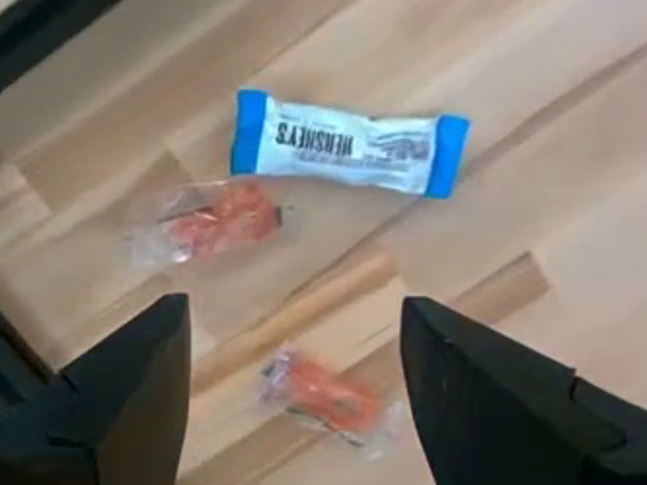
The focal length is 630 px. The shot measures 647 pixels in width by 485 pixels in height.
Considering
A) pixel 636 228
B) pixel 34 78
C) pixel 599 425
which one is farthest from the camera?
pixel 636 228

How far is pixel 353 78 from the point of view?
255 mm

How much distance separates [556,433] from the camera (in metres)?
0.068

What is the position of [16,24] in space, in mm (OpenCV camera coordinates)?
(-112, -79, 214)

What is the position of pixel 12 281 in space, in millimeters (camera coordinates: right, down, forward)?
(-132, 17, 254)

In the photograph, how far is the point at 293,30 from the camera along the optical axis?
24.5cm

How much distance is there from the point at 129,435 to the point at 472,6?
9.23 inches

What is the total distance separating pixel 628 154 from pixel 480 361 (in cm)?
23.5

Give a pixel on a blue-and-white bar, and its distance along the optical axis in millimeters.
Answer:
(351, 147), 248 millimeters

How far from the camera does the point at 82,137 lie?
0.243 m

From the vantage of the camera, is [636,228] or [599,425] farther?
[636,228]

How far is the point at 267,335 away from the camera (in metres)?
0.281

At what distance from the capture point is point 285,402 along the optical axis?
0.292 m

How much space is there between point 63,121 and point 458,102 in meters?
0.161

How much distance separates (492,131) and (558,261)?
6.8cm

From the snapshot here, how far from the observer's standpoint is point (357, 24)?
0.817 feet

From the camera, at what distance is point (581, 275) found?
29.9 cm
